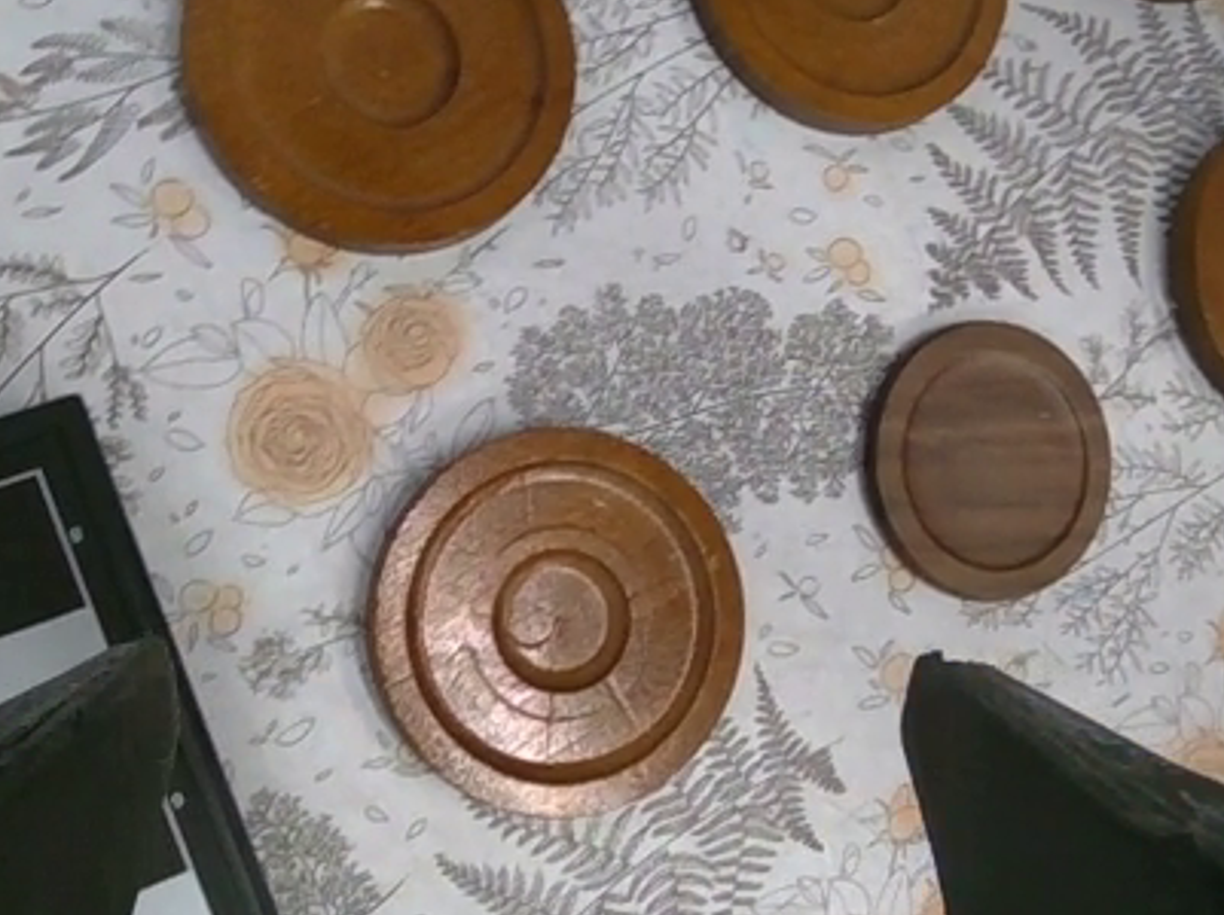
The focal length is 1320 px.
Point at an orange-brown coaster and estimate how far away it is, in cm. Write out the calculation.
Pixel: (370, 38)
Endpoints: (184, 53), (572, 53)
Size in pixels = 572 − 184 = 388 px
Real size ≈ 10.7 cm
Distance = focal length × real size / size in pixels = 1320 × 10.7 / 388 = 36.4 cm
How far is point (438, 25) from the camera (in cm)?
36.9
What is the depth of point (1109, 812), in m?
0.10
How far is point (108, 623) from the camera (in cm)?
32.5
